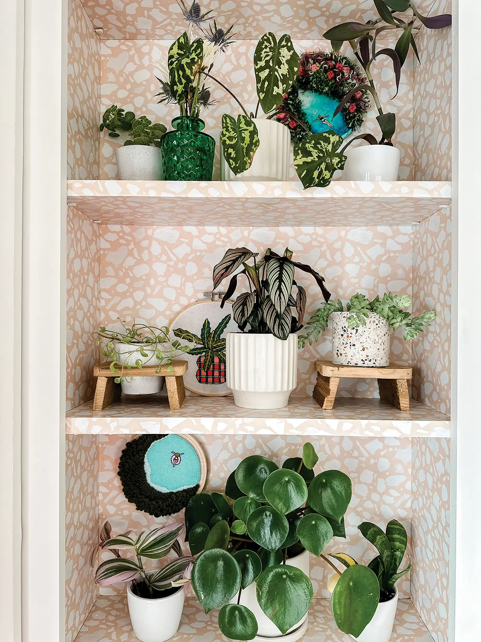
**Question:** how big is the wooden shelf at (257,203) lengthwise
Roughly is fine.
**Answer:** Roughly 0.7 m

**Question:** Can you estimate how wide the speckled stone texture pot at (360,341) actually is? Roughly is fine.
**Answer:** Roughly 0.1 m

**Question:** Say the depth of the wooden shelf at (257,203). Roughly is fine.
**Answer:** Roughly 1.2 m

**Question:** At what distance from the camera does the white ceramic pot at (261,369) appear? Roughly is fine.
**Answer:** Roughly 1.2 m

